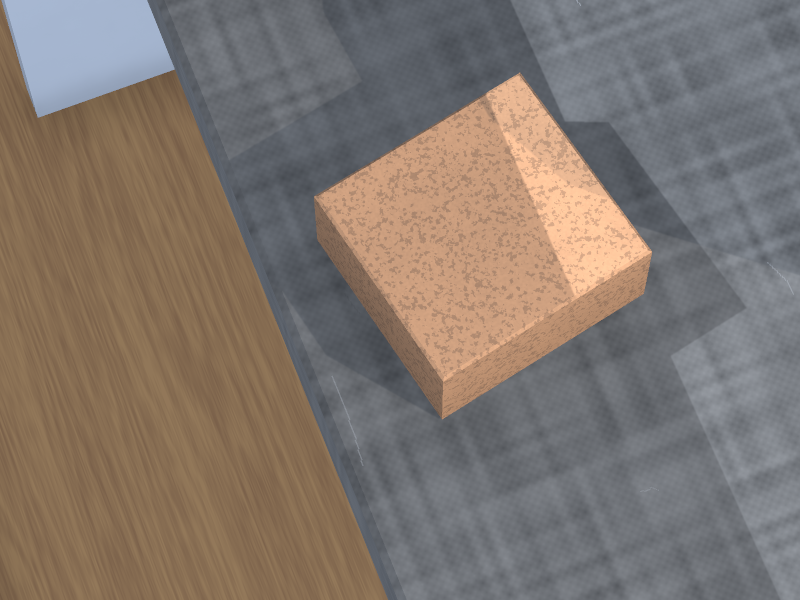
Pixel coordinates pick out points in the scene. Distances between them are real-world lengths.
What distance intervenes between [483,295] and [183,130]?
1.02 metres

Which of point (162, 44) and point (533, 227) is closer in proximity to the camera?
point (533, 227)

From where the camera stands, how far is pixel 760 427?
30.54 inches

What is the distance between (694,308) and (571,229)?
4.7cm

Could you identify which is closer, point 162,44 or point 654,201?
point 654,201

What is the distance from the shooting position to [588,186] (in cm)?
76.6

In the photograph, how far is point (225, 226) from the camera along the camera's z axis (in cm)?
173.4

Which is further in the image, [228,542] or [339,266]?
[228,542]

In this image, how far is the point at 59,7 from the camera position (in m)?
1.65

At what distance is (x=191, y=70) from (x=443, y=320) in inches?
4.46

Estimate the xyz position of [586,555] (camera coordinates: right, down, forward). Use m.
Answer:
(0.048, 0.065, 0.764)

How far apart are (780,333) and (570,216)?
0.223 feet

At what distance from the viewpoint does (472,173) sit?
2.517ft

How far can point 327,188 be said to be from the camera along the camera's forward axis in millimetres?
767

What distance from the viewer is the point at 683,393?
0.78 meters

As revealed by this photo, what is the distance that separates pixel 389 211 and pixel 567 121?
70 mm

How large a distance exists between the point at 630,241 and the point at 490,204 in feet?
0.12

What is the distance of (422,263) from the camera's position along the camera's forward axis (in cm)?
75.8

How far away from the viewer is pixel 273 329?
5.613ft

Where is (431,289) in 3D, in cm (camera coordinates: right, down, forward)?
(0.8, -0.3, 75.6)

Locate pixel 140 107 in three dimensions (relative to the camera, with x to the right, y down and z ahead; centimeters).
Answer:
(-15.3, -11.4, 176.1)
